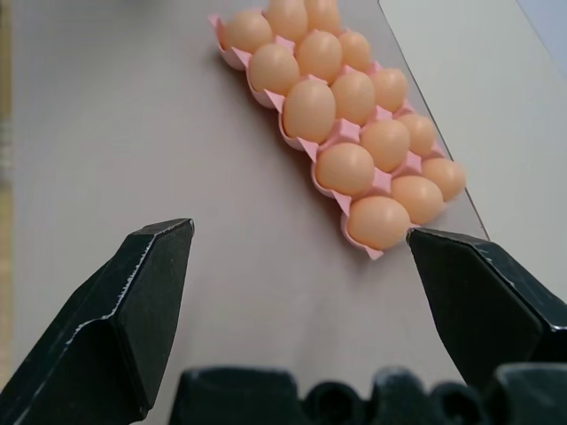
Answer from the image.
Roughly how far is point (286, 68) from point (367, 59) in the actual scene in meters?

0.094 metres.

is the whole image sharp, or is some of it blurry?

Some of it is blurry, notably the dark gripper parts along the bottom edge.

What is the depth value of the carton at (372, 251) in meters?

0.247 metres.

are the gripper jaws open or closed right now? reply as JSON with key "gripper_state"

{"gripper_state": "open"}

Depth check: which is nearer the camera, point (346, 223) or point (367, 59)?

Point (346, 223).

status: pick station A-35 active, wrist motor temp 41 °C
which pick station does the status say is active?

A-35

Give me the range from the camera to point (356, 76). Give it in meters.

0.283 metres.

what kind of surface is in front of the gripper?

It's a plain, smooth greyish surface.

